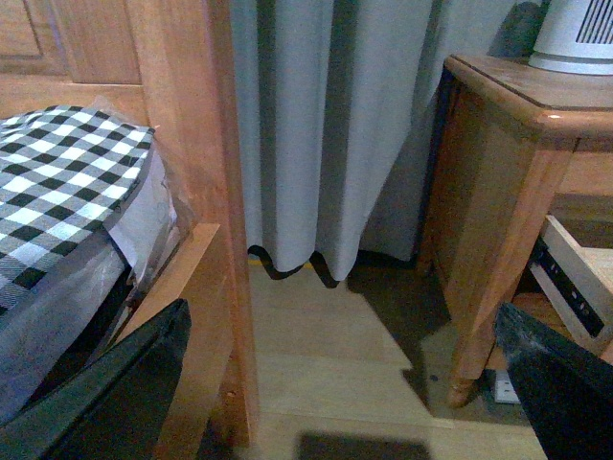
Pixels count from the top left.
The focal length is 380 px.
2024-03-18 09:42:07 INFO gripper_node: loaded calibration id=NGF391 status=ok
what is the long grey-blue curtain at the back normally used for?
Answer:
blocking light or giving privacy
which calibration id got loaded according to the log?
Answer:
NGF391
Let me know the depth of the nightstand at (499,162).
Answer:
49.2 centimeters from the camera.
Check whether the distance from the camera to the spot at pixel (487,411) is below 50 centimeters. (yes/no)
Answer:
no
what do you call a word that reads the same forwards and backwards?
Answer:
a word that reads the same both ways is called a palindrome.
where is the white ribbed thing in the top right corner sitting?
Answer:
on top of the wooden nightstand
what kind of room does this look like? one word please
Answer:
bedroom
